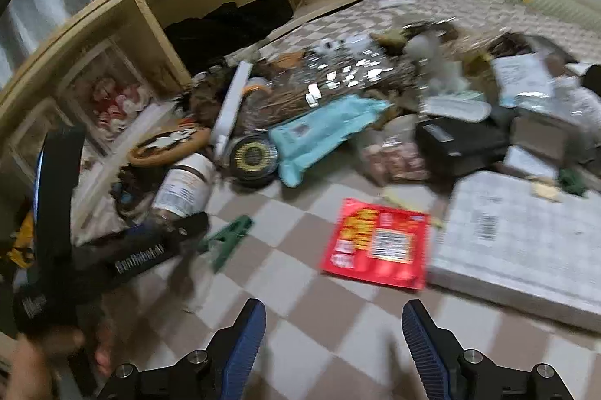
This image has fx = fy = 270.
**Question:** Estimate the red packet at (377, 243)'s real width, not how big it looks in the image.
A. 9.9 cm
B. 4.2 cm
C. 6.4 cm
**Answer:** C

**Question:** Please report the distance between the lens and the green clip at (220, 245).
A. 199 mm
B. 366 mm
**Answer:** A

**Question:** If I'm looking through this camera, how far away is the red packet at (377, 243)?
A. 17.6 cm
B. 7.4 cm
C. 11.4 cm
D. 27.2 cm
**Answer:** A

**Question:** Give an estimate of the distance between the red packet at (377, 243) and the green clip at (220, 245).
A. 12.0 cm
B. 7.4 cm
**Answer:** A

